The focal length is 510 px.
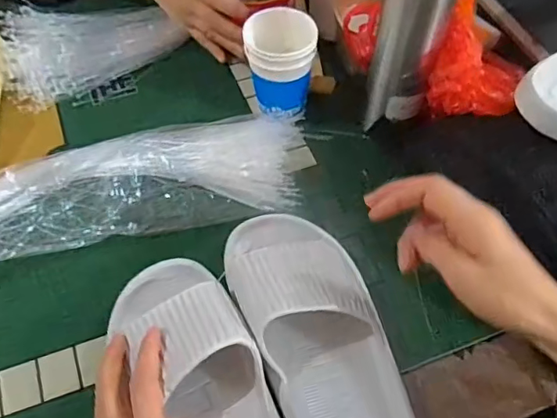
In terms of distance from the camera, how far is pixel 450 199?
13.11 inches

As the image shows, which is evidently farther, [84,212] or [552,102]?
[84,212]

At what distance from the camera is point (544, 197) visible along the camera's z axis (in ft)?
1.532

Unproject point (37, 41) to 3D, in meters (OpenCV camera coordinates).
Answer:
(-0.271, -0.186, 0.619)

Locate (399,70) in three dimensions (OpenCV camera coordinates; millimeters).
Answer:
(118, -132, 505)

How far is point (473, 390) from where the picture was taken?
15.84 inches

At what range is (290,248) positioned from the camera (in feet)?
1.479

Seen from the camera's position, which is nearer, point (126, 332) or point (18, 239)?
point (126, 332)

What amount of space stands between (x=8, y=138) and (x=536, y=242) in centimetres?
55.9

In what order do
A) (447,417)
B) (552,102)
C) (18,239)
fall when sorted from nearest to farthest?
1. (447,417)
2. (552,102)
3. (18,239)

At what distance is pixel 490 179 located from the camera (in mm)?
495

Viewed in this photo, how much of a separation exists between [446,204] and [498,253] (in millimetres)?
45

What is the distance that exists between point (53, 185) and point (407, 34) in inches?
14.29

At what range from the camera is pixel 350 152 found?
563 mm

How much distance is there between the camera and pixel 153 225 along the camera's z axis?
0.507m

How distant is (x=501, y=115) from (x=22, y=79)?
522 millimetres

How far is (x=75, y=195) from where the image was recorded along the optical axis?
0.507m

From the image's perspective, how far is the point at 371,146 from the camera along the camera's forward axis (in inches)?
21.99

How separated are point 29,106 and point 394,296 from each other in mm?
458

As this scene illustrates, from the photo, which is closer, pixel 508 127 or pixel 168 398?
pixel 168 398

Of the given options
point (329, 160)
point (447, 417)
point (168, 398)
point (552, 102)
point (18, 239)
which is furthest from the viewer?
point (329, 160)

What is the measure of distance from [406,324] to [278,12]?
32.7 centimetres

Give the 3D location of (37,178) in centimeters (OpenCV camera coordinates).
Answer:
(-23.3, -2.8, 51.5)
